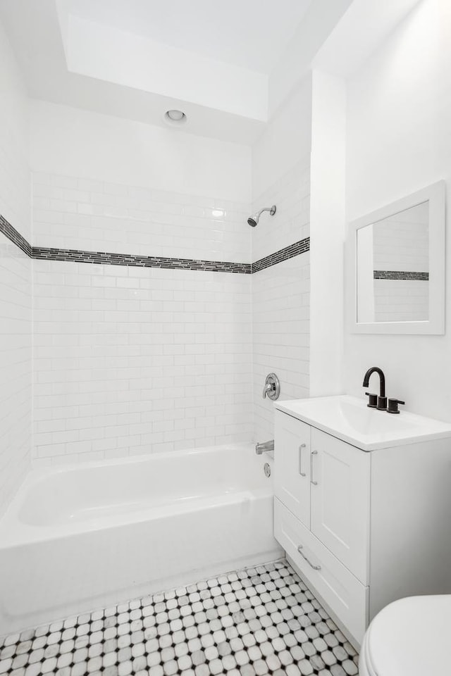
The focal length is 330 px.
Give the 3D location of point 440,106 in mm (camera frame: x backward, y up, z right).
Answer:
(-1405, 977, 905)

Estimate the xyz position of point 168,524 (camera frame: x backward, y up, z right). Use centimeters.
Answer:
(-164, -92, -28)

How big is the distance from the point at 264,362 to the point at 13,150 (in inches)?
78.3

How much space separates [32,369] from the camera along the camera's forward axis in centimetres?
215

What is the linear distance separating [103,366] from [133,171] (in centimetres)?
138

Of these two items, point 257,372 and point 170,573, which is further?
point 257,372

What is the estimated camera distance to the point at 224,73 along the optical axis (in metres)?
2.20

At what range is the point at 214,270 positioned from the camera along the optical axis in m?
2.56

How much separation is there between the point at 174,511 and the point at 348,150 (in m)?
2.21

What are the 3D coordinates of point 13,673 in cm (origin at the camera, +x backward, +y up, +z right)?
(-126, -127, -80)

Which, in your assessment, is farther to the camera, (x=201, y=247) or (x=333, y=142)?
(x=201, y=247)

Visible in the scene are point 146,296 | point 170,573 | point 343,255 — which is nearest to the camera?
point 170,573

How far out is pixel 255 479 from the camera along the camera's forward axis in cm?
234

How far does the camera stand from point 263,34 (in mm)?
1979

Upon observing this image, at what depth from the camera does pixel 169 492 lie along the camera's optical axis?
2350 millimetres

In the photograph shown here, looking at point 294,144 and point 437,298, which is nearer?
point 437,298

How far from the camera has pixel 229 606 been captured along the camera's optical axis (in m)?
1.56

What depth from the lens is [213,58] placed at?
2.15 meters

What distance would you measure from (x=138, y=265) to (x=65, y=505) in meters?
1.65

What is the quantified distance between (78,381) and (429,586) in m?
2.11

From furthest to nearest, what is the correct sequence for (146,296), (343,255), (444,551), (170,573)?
(146,296), (343,255), (170,573), (444,551)

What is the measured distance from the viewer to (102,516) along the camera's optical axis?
85.3 inches

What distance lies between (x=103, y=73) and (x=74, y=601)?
9.11 feet
